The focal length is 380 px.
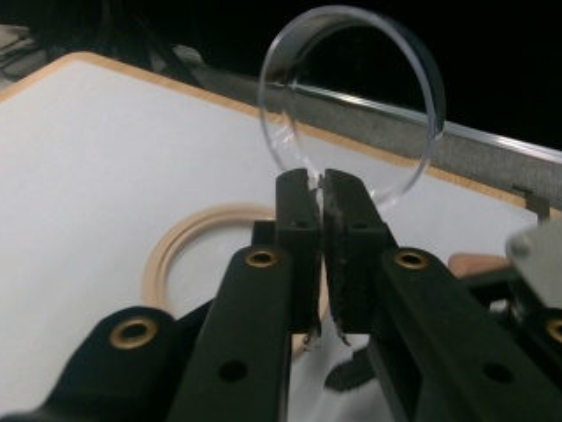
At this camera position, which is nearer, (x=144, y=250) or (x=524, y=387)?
(x=524, y=387)

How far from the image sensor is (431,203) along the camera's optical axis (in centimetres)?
32.4

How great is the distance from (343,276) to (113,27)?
150.5 cm

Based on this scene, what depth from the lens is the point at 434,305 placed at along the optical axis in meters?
0.06

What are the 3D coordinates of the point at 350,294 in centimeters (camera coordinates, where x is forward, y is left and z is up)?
(8.6, -1.6, -1.9)

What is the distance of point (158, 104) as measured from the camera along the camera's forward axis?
393mm

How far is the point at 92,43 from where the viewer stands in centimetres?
150.3

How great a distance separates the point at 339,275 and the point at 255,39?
1.31 m

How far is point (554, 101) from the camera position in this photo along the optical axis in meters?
1.09

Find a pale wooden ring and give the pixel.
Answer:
(181, 241)

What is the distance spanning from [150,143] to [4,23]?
1.70 metres

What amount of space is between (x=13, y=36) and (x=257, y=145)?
6.315ft

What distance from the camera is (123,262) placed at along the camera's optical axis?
271 millimetres

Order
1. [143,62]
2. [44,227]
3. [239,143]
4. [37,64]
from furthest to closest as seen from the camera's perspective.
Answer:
[37,64] → [143,62] → [239,143] → [44,227]

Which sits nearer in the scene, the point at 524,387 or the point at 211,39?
the point at 524,387

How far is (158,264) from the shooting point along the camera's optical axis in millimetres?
164

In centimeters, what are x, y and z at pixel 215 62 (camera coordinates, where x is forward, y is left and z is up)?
(138.4, 23.7, 53.7)

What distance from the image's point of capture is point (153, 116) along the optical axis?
1.245 feet
